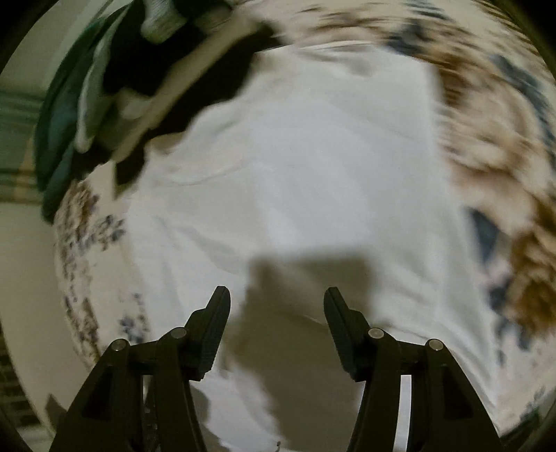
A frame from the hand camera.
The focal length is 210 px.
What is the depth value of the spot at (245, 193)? approx. 0.186 metres
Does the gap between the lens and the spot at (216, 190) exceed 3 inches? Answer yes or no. yes
